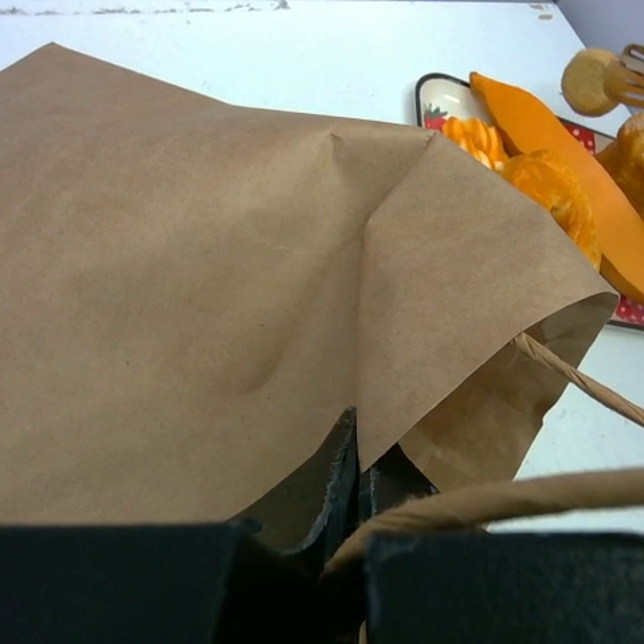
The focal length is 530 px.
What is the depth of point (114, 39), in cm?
41.7
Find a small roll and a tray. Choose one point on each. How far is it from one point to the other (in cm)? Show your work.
Small roll: at (582, 81), depth ≈ 52.7 cm
Tray: at (444, 97), depth ≈ 55.1 cm
Offset across the image ≈ 13.9 cm
Depth offset = 55.1 - 52.7 = 2.4 cm
Straight-line distance = √(offset across the image² + depth offset²) = √(13.9² + 2.4²) = 14.1 cm
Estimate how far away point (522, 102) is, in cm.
53.9
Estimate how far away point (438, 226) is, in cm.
13.9
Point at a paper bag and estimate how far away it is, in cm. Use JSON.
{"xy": [156, 354], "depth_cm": 20.9}
